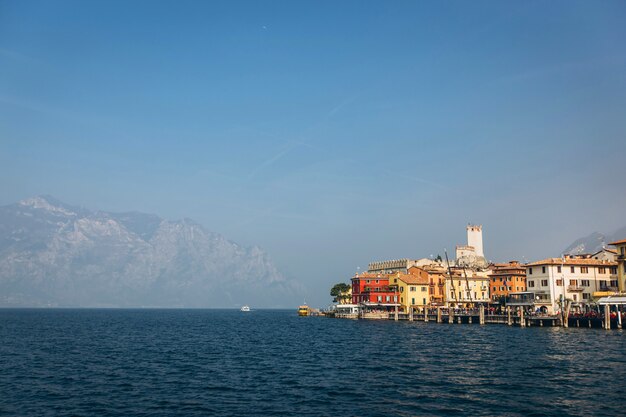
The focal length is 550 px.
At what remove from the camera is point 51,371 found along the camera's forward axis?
5262 centimetres

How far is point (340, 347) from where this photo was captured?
2896 inches

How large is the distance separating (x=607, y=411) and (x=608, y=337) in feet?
162

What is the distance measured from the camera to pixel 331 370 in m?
52.9

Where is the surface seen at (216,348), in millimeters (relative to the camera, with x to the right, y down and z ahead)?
(-13191, 19137, 74938)

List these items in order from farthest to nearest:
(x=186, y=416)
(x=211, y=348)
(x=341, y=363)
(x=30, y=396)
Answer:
(x=211, y=348), (x=341, y=363), (x=30, y=396), (x=186, y=416)

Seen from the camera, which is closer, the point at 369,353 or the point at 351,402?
the point at 351,402

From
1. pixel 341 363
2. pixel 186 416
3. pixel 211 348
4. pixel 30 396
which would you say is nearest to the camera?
pixel 186 416

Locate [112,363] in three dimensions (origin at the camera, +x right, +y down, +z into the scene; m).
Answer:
(-21.37, 16.52, 58.44)

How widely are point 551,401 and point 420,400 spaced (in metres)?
8.90

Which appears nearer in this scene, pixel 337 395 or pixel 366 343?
pixel 337 395

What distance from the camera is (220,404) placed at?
38.0 metres

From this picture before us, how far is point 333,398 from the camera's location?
39.6 metres

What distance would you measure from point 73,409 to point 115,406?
8.70 feet

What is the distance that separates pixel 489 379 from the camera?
4647 centimetres

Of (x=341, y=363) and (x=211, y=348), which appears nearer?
(x=341, y=363)

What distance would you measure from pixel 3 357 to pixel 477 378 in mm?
52299

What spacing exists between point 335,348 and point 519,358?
23652mm

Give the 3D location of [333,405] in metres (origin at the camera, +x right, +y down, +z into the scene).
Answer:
(1.40, 13.41, 37.31)

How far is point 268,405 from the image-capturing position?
3759 centimetres

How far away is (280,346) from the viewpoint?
78.4 m

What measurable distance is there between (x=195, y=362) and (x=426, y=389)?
27.3m

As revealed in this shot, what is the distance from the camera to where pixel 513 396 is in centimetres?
3953
